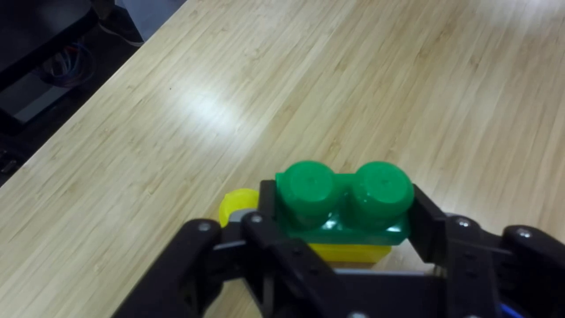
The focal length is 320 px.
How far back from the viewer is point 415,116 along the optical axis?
0.253m

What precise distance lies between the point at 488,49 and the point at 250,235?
27.9cm

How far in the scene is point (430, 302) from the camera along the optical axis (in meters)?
0.085

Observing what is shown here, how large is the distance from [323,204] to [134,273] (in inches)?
5.96

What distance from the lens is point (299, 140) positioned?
0.250m

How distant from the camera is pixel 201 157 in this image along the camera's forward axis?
249mm

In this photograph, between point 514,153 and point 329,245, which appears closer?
point 329,245

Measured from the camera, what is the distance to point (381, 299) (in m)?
0.085

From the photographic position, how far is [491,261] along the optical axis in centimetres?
9.4

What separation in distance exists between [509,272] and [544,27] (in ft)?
0.906

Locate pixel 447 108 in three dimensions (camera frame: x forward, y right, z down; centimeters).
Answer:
(25.5, 13.0, -4.1)

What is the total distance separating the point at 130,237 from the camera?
0.225m

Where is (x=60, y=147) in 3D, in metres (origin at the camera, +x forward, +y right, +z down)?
(0.261, -0.179, -0.011)

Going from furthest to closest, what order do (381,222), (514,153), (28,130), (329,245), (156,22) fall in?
(28,130)
(156,22)
(514,153)
(329,245)
(381,222)

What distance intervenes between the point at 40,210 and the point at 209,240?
0.204m

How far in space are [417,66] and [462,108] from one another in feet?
0.169

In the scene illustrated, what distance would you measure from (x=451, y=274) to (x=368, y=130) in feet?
0.571

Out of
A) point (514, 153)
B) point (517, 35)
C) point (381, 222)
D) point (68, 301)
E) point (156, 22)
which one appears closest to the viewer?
point (381, 222)

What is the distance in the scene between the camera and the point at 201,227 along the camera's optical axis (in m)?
0.111

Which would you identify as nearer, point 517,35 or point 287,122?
point 287,122

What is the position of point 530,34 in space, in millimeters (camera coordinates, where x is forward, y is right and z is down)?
(283, 217, -110)

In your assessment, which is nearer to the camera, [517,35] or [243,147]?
[243,147]

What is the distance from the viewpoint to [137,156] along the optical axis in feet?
0.831
